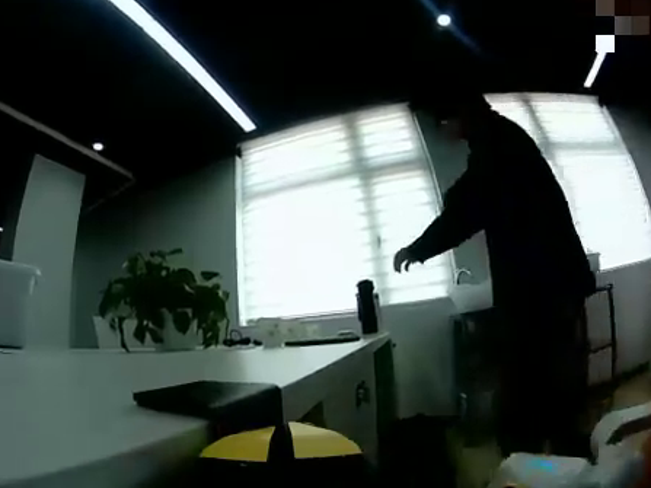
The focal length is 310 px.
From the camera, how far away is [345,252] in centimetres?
251.7

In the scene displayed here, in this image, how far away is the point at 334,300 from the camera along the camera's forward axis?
242.6 cm

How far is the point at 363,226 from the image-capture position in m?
2.538

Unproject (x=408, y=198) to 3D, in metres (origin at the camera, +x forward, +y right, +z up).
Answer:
(2.498, 0.697, 0.382)

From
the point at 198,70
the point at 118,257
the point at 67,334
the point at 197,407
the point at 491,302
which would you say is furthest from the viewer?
the point at 118,257

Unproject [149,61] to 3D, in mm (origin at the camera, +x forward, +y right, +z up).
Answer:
(2056, -1469, 1689)

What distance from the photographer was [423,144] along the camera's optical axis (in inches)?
101.93

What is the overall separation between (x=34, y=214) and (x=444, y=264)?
12.711ft

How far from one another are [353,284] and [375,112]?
169.0 cm

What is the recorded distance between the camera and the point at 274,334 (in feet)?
2.872

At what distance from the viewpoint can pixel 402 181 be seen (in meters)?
2.554

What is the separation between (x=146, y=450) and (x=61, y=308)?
3.512 meters

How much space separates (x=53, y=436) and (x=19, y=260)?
3.275 metres

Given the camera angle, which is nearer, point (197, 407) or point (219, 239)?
point (197, 407)

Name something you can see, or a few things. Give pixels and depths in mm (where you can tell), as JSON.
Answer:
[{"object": "person", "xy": [513, 286]}, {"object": "potted plant", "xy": [163, 303], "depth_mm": 813}, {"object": "long strip light", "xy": [136, 15]}]

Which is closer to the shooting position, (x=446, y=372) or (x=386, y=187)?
(x=446, y=372)

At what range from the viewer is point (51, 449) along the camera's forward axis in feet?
0.128

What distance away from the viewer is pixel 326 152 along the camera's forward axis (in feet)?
9.349
